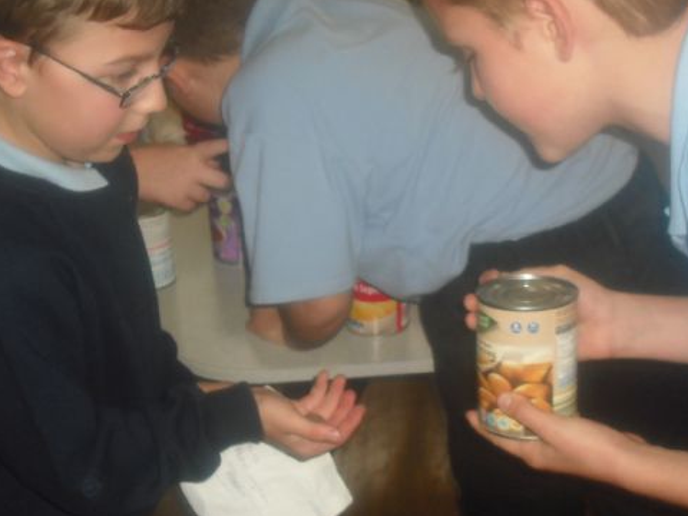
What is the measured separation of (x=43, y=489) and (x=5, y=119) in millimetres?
387

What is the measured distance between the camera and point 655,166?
1468mm

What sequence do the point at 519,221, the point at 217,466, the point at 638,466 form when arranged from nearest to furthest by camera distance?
1. the point at 638,466
2. the point at 217,466
3. the point at 519,221

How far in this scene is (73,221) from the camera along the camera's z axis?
1071mm

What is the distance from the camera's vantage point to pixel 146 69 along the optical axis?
112 centimetres

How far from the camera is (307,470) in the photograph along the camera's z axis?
1299 millimetres

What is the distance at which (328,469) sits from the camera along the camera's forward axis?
4.29ft

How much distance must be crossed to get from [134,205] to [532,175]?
529 millimetres

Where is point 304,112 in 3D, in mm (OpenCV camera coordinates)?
(-50, -187, 1280)

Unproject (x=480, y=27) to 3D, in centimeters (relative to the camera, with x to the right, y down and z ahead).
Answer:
(14, -24, 103)

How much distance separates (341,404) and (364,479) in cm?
118

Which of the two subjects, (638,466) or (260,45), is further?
(260,45)

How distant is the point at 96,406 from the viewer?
1047 millimetres

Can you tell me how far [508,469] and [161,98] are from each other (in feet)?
2.47

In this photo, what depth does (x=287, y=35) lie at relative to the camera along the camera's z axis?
4.38 feet

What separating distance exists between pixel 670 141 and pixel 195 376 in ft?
2.45

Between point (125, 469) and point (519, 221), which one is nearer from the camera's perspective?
point (125, 469)

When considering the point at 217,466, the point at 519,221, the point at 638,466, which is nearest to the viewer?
the point at 638,466

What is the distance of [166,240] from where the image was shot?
1512 mm

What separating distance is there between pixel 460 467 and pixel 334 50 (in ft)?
2.18

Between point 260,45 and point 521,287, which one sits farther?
point 260,45

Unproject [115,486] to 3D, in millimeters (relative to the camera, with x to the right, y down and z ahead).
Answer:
(-234, 234, 1053)

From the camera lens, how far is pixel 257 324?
145cm
